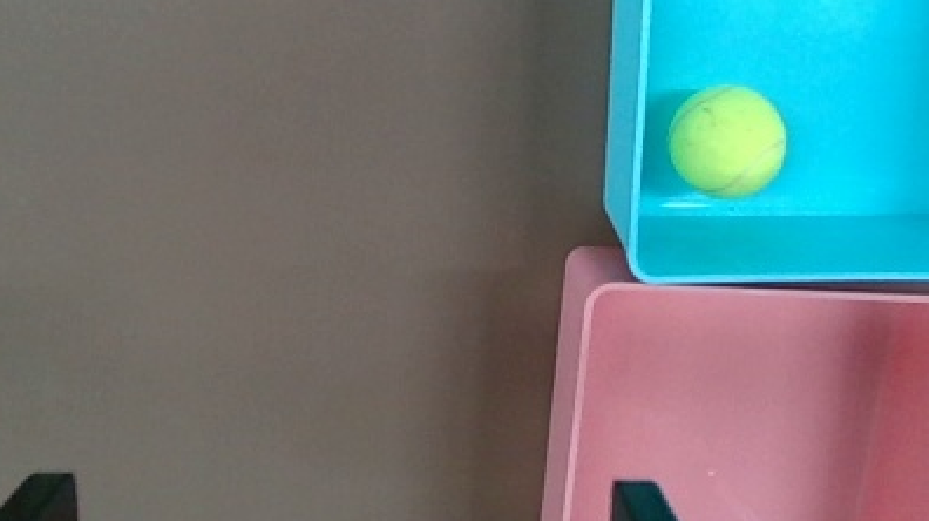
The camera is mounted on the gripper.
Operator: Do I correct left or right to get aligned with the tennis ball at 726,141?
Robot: Right.
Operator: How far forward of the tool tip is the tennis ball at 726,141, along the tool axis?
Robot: About 34.9cm.
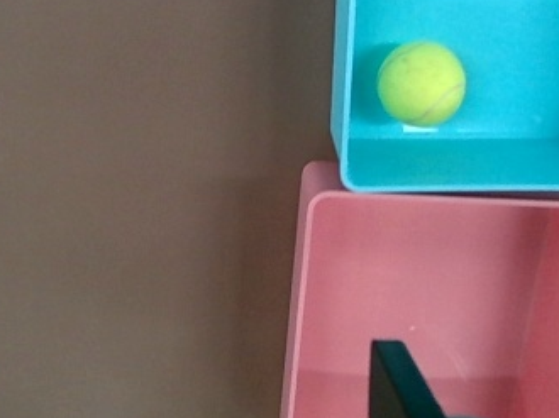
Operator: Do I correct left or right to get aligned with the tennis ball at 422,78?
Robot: Right.
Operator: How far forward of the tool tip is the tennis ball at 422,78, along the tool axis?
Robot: About 32.5cm.
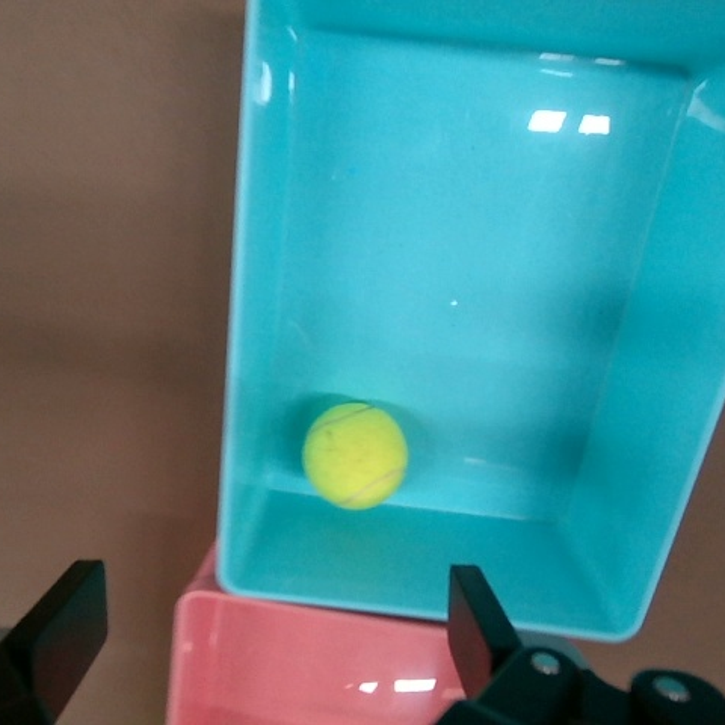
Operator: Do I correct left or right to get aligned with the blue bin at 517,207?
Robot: Right.
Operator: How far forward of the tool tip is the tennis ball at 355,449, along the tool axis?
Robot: About 17.4cm.
